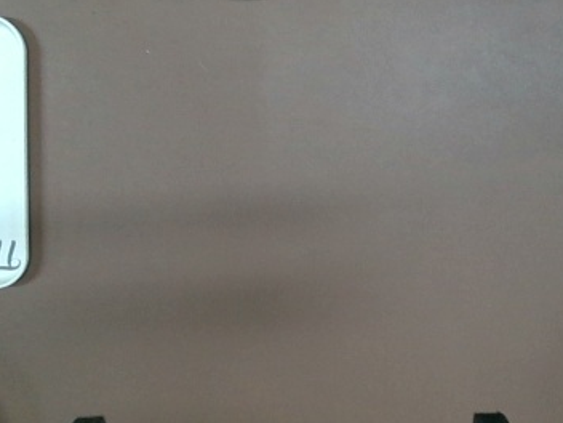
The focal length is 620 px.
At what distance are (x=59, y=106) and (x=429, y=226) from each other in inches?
14.86

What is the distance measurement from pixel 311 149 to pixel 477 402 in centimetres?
30.1

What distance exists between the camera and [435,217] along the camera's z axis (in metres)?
0.587

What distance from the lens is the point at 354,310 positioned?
610 millimetres

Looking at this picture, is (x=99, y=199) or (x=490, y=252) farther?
(x=99, y=199)

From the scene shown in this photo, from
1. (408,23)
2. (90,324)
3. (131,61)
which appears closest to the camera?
(408,23)

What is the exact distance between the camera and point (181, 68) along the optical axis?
59.9 centimetres

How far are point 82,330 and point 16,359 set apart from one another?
0.257ft

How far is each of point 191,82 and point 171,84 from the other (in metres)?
0.019

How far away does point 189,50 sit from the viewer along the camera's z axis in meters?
0.595

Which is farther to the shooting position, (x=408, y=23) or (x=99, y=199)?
(x=99, y=199)

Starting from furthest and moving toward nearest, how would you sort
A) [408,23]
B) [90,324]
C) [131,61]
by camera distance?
[90,324]
[131,61]
[408,23]

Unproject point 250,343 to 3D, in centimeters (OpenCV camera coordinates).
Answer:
(-3.0, 13.2, 62.8)

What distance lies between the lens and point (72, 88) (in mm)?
615

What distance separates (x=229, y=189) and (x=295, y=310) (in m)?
0.135

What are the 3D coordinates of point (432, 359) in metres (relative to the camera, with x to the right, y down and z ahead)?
(0.150, 0.147, 0.607)

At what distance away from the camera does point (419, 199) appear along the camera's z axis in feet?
1.925

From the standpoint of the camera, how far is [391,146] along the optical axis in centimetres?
58.4

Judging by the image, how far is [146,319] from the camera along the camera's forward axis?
63.8cm

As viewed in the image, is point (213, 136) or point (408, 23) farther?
point (213, 136)

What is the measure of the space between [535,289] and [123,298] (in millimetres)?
407

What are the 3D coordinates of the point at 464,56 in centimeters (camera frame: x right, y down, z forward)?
(17.1, -14.5, 56.3)

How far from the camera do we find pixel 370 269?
0.602m
